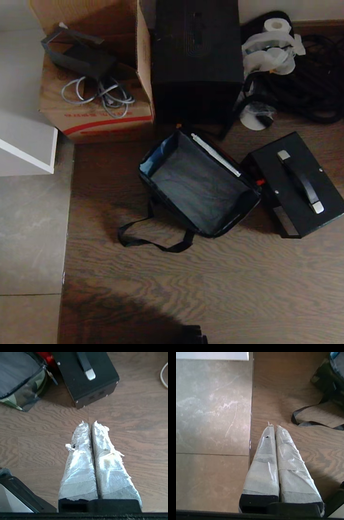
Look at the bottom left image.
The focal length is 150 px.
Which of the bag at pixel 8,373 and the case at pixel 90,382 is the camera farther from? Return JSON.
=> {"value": "bag"}
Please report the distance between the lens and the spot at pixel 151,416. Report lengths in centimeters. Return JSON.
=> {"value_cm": 62}
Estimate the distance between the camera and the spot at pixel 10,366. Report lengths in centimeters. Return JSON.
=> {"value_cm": 64}
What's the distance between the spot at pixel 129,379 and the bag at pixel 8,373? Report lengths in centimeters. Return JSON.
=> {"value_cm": 52}
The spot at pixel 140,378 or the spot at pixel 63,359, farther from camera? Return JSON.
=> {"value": "spot at pixel 140,378"}
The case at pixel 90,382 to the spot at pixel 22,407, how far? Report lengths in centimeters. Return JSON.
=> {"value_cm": 29}
